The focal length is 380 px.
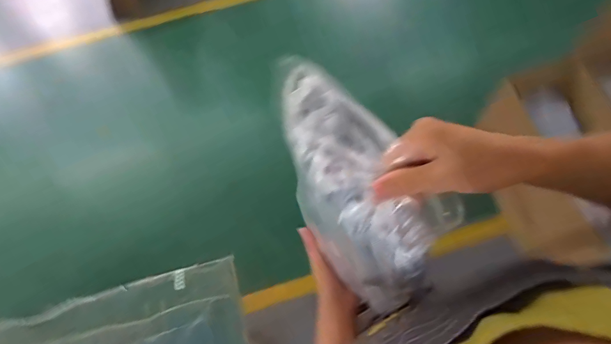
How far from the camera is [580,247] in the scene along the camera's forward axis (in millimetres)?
961

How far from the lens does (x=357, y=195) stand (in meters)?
0.34

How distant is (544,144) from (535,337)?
0.450ft

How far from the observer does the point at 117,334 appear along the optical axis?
596 millimetres

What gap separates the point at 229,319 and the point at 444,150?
17.87 inches

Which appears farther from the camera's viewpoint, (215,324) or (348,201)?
(215,324)

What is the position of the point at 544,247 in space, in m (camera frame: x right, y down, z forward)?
(0.651, 0.207, 1.024)

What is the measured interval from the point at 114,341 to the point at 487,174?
1.966ft

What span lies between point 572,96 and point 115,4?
2112 millimetres

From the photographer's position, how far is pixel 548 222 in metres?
1.01

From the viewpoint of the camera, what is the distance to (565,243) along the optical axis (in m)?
0.99

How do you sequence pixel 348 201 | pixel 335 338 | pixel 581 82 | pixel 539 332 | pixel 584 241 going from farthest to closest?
1. pixel 581 82
2. pixel 584 241
3. pixel 335 338
4. pixel 348 201
5. pixel 539 332

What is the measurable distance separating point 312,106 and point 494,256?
1037 mm

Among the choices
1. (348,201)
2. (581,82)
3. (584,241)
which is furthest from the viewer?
(581,82)

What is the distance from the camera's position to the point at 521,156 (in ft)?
0.90

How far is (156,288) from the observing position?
0.61 m

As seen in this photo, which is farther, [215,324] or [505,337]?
[215,324]

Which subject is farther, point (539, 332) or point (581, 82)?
point (581, 82)

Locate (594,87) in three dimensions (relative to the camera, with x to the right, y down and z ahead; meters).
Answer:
(0.976, -0.284, 1.267)

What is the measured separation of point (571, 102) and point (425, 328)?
4.540 ft

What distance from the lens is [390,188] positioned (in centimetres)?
28.8

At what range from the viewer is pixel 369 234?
0.32 metres

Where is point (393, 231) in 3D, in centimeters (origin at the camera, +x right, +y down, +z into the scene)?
(7.1, 4.8, 30.4)
